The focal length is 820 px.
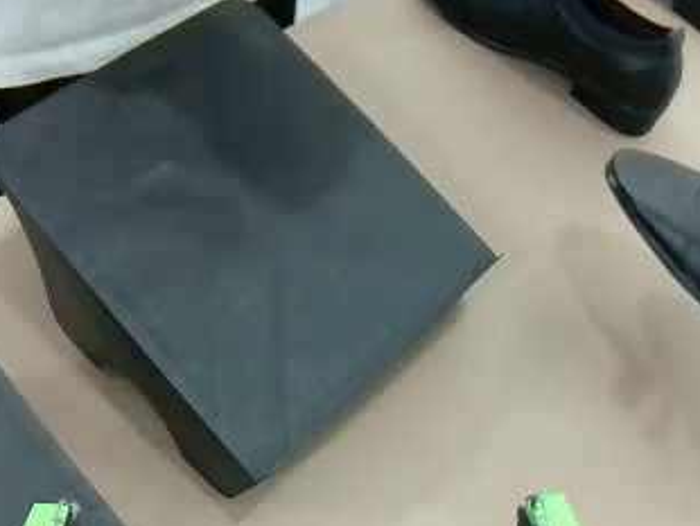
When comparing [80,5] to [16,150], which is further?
[80,5]

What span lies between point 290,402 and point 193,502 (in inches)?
3.59

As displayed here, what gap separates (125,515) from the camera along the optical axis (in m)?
0.448

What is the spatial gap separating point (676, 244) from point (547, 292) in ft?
0.370

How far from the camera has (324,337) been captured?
459 millimetres

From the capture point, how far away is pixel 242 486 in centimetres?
43.3

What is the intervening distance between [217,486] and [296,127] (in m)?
0.225

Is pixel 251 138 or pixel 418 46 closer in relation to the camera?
pixel 251 138

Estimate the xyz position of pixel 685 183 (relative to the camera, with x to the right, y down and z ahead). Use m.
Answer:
(0.223, -0.053, 0.510)

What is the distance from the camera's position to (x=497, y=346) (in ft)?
1.803

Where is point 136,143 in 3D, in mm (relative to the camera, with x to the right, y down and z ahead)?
(-124, -71, 465)

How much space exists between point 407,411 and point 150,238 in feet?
0.642

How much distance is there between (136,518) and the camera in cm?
44.9

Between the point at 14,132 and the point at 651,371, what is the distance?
17.78 inches

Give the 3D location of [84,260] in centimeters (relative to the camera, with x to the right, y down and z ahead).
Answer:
(-14.4, -0.2, 42.7)

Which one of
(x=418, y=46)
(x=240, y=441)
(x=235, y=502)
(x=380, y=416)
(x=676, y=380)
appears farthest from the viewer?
(x=418, y=46)

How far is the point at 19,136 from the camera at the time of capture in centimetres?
43.9

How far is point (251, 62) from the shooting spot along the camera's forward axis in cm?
51.3

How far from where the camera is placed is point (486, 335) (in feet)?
1.814

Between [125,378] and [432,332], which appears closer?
[125,378]

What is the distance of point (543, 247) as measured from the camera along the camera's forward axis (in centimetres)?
60.3

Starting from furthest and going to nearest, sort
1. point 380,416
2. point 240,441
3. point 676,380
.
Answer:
point 676,380 → point 380,416 → point 240,441

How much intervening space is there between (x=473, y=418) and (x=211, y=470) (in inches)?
6.79
